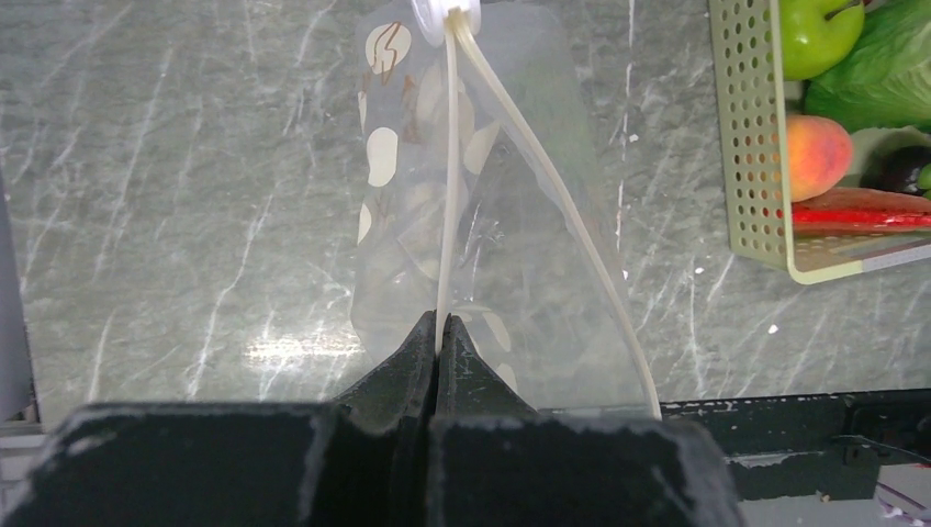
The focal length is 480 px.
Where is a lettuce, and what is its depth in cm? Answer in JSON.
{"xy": [871, 93], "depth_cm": 36.8}
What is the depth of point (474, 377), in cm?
9.3
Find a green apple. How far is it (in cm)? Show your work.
Location: (819, 22)
Edges: (782, 40), (856, 40)
Apparent size = 856 − 782 = 74 px
Real size ≈ 5.7 cm
Depth = focal length × real size ÷ apparent size = 480 × 5.7 ÷ 74 = 37.0 cm
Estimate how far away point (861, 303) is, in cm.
48.1
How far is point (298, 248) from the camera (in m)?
0.401
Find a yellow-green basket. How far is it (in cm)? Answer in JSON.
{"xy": [826, 258], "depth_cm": 39.0}
